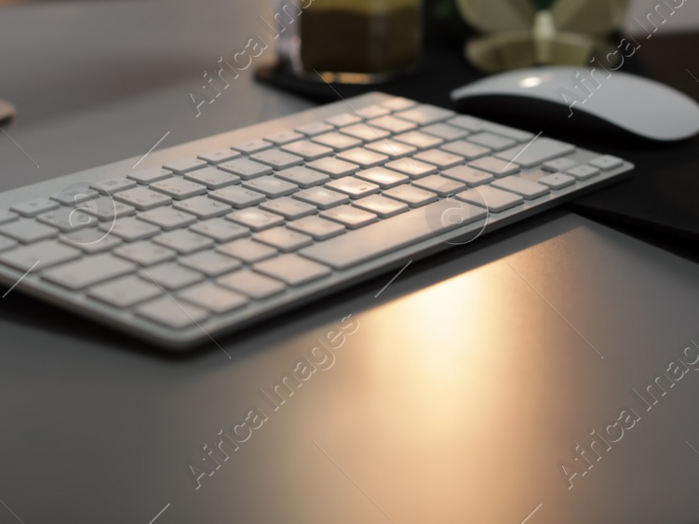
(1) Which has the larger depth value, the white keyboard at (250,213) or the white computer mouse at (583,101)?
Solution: white computer mouse
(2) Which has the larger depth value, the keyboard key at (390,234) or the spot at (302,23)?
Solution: spot at (302,23)
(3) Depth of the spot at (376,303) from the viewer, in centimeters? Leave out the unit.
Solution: 59.6
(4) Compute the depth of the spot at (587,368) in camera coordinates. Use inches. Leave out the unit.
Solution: 21.9
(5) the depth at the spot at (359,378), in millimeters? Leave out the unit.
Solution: 551
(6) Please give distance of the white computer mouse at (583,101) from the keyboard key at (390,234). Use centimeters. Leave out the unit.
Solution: 15.3
